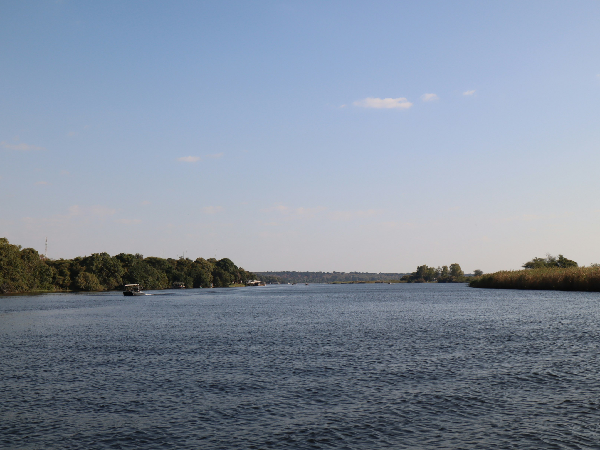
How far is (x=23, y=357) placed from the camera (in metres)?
34.5

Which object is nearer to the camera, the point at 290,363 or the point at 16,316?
the point at 290,363

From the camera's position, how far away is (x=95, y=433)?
17.3 meters

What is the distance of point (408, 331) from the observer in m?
44.9

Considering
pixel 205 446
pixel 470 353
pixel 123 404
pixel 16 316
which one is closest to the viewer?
pixel 205 446

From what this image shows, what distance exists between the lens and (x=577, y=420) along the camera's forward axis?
56.2ft

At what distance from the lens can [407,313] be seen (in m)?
68.8

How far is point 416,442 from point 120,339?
3581cm

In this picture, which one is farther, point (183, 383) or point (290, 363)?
point (290, 363)

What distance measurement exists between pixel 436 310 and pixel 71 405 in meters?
61.9

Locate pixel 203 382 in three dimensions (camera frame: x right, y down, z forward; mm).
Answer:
(-5097, 8394, 24987)

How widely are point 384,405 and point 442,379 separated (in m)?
5.78

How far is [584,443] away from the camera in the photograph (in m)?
14.8

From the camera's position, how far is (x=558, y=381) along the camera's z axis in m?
22.9

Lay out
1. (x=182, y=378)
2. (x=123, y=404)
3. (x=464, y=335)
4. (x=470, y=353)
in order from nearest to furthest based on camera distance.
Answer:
(x=123, y=404)
(x=182, y=378)
(x=470, y=353)
(x=464, y=335)

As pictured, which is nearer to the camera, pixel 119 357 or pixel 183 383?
pixel 183 383

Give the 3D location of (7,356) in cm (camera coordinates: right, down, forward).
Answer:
(-2117, 958, 3455)

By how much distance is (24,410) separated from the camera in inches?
803

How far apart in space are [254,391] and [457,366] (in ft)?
40.9

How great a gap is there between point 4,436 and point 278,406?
10.1 m

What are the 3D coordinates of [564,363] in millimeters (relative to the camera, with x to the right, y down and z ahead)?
(15667, 8254, 27031)

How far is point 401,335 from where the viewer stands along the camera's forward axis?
42.2m

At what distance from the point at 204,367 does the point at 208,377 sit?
3.16 meters
